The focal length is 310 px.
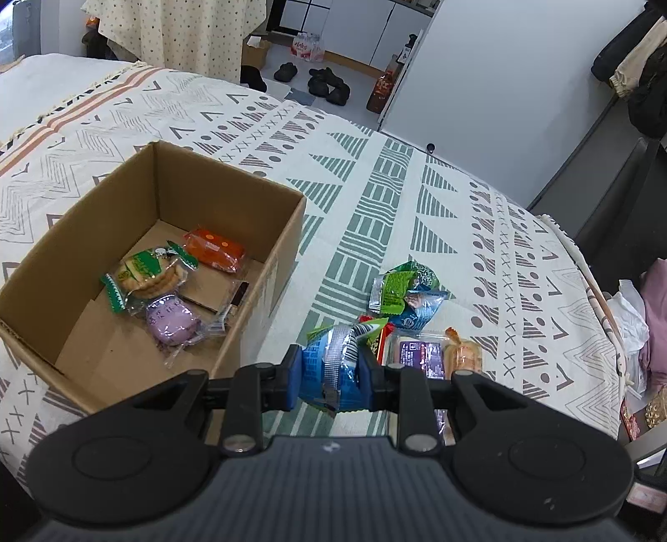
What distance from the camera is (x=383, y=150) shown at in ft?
1.639

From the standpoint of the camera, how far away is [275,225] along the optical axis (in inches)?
9.68

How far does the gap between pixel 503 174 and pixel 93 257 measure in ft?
5.392

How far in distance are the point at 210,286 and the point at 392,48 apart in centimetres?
251.3

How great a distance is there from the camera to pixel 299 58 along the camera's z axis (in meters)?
1.928

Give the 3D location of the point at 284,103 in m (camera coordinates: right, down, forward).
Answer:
(-0.086, -0.330, 0.519)

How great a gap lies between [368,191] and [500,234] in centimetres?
23.3

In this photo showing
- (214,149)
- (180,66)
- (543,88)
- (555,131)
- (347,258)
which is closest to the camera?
(347,258)

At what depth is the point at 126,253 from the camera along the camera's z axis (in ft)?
0.786

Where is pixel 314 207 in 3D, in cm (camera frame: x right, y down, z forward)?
(-1.9, -8.3, 36.5)

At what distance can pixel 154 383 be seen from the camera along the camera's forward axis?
0.189 meters

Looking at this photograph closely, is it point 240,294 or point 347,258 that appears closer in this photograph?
point 240,294

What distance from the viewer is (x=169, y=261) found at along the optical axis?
0.218 meters

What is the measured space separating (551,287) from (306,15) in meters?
3.138

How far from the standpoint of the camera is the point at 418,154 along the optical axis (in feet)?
1.729

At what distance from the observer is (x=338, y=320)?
28.2cm

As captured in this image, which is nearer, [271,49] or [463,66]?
[463,66]

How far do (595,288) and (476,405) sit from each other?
1.906ft

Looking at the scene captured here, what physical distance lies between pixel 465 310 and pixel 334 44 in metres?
2.584

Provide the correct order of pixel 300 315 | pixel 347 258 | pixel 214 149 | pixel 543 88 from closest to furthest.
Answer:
pixel 300 315 → pixel 347 258 → pixel 214 149 → pixel 543 88

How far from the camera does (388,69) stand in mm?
1626

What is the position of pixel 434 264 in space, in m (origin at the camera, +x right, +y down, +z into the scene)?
(0.127, -0.015, 0.364)
